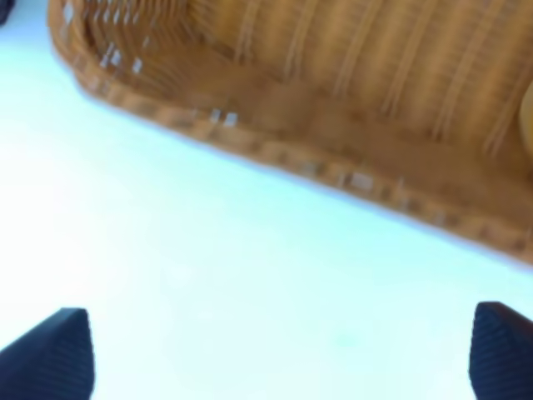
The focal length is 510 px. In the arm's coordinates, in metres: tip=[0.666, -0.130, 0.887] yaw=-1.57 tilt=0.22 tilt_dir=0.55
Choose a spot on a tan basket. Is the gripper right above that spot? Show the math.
Tan basket: pixel (386, 100)
Where the gripper would land: (297, 194)
Offset right in the picture ≈ 0.042 m
Offset up in the picture ≈ 0.052 m
Picture right, in the arm's axes = (cos(yaw), sin(yaw)) = (cos(-1.57), sin(-1.57)) = (0.001, -1.000)
Picture up, in the arm's axes = (-sin(yaw), cos(yaw)) = (1.000, 0.001)
Move = offset right · picture right + offset up · picture up = 0.042 · (0.001, -1.000) + 0.052 · (1.000, 0.001) = (0.052, -0.042) m
Target = tip + move = (0.666, -0.130) + (0.052, -0.042) = (0.718, -0.172) m
Distance to move = √(0.052² + (-0.042)²) = 0.067 m
Lined up (within 0.02 m)? 0.067 ≥ 0.02, so no
